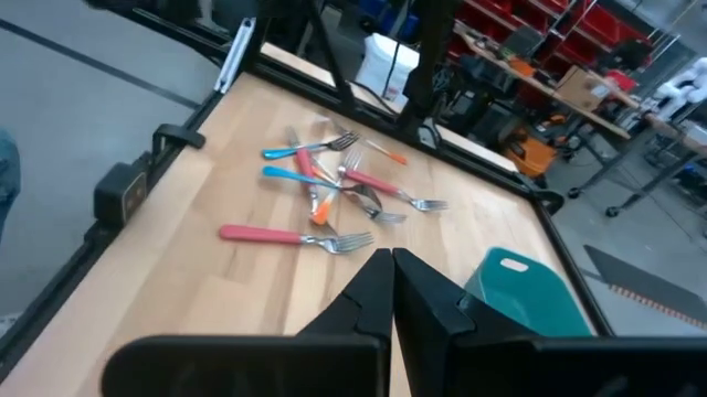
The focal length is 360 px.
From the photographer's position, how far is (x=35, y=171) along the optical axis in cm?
128.7

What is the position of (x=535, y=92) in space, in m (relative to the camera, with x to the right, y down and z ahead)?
(1.629, -0.980, 3.254)

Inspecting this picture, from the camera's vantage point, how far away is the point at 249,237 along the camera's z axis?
16.42 inches

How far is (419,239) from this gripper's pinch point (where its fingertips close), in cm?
47.0

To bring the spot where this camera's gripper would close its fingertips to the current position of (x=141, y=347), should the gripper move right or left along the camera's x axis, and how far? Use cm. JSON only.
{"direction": "left", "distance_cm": 3.2}

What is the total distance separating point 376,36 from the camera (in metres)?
2.262

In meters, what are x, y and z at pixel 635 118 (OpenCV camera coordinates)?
(2.503, -0.724, 3.180)

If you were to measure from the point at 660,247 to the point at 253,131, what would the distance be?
448.7 cm

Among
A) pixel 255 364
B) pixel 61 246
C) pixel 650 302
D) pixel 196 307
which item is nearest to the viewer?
pixel 255 364

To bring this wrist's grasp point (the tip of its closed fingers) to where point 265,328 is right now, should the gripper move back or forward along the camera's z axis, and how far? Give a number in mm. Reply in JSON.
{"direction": "forward", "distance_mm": 246}

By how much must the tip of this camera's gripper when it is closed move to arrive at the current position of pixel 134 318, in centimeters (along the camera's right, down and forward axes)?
(-20.4, 8.5, 19.9)

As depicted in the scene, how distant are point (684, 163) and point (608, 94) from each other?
1139 mm

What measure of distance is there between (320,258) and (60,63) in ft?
6.746

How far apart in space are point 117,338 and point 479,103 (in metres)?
3.067

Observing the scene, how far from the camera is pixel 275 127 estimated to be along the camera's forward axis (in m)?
0.610

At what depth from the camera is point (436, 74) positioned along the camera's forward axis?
679 mm

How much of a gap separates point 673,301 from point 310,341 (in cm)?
391.3

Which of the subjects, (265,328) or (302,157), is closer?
(265,328)

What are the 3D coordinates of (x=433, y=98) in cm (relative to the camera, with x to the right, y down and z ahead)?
(15.5, -20.4, 72.5)

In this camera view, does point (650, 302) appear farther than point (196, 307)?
Yes

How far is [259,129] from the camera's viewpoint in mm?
582

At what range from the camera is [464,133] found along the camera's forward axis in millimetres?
3137

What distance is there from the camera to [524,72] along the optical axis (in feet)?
9.366

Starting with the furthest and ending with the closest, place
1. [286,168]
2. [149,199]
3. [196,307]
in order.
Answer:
1. [286,168]
2. [149,199]
3. [196,307]

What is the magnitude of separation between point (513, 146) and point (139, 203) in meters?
3.332

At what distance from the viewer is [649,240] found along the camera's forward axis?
3.595m

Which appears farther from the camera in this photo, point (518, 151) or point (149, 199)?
point (518, 151)
